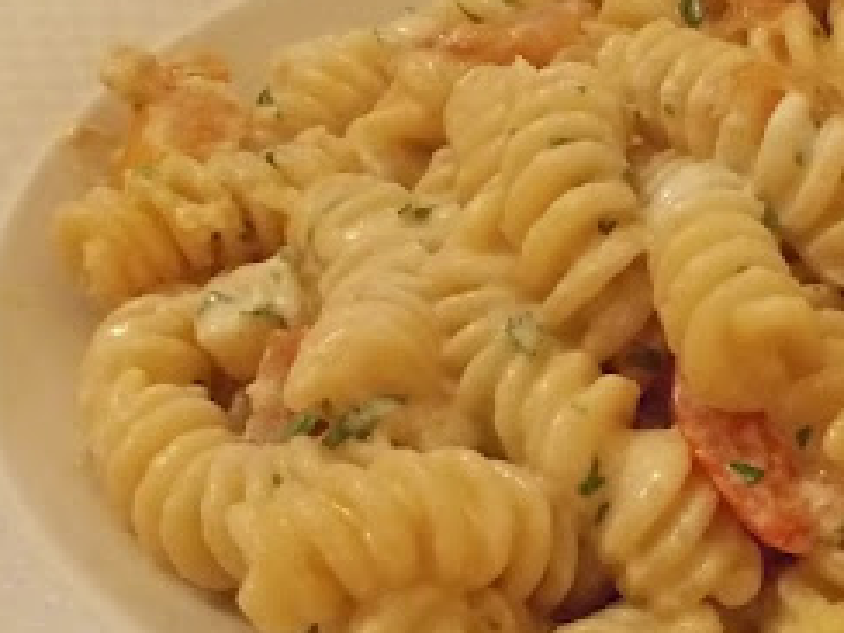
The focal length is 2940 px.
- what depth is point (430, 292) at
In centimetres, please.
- about 34.4 centimetres
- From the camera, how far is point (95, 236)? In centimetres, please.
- about 35.8 centimetres
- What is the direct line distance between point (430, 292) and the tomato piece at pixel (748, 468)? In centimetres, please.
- about 4.6 centimetres
